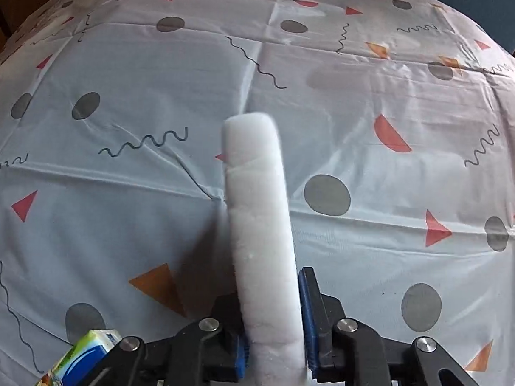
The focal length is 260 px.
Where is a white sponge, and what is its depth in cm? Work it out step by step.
Location: (261, 233)
Opposite edges: (233, 261), (294, 253)
Span in pixels = sqrt((294 - 233)^2 + (261 - 253)^2) = 62 px
Actual span ≈ 2.0 cm
Distance from the camera = focal length * actual span / span in pixels = 260 * 2.0 / 62 = 8.4 cm
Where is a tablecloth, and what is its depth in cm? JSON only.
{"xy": [363, 186], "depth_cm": 16.7}
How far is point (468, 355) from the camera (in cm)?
12.4
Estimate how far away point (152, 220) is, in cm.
13.9
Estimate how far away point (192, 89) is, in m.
0.189
